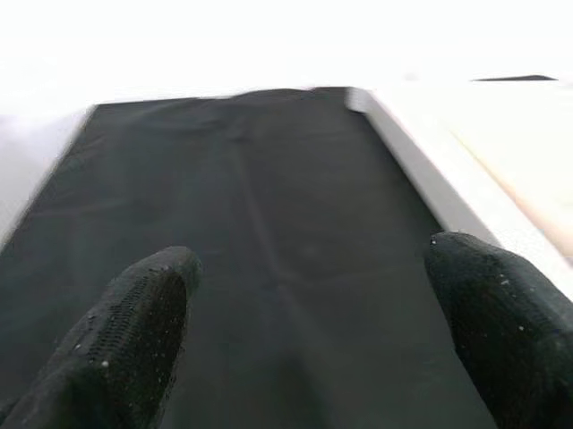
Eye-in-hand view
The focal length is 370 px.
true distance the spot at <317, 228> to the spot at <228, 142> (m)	0.167
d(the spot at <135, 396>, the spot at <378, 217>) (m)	0.267
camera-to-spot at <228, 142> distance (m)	0.402
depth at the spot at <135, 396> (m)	0.064
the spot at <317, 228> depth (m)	0.296
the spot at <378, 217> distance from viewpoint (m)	0.309
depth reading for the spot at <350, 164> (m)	0.375
